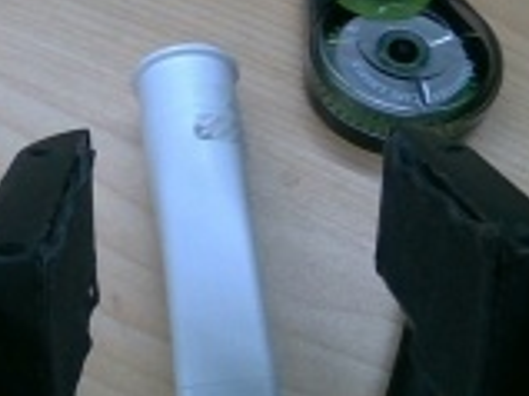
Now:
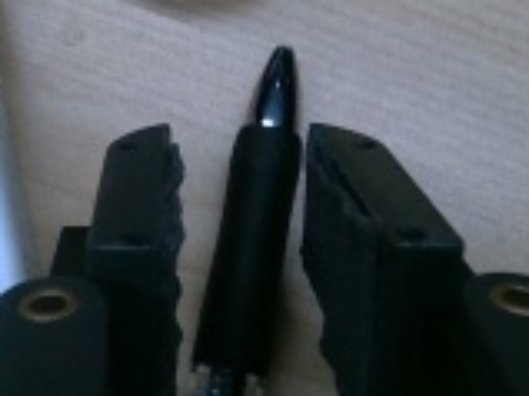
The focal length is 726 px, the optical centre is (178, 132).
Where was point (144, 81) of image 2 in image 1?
[343, 220]
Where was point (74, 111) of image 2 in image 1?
[289, 233]
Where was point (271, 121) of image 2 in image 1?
hidden
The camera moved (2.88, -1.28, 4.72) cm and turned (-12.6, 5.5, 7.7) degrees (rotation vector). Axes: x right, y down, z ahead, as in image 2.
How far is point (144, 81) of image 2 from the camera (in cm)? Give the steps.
Match in image 1: (343, 220)
Lens distortion: small
Corrected for the turn = (343, 220) rotated by (12.6, -5.5, -7.7) degrees = (270, 42)
Parallax in x = 270 - 144 = 126 px
Pixels from centre = 270 - 178 = 92 px
Depth = (focal length * move right - pixels from centre * move ahead) / parallax = (726 * 2.88 - 92 * 4.72) / 126 = (2090.88 - 434.24) / 126 = 1656.64 / 126 = 13.1 cm
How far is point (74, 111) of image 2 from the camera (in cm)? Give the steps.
Match in image 1: (289, 233)
Lens distortion: small
Corrected for the turn = (289, 233) rotated by (12.6, -5.5, -7.7) degrees = (220, 62)
Parallax in x = 220 - 74 = 146 px
Pixels from centre = 220 - 178 = 42 px
Depth = (focal length * move right - pixels from centre * move ahead) / parallax = (726 * 2.88 - 42 * 4.72) / 146 = (2090.88 - 198.24) / 146 = 1892.64 / 146 = 13.0 cm
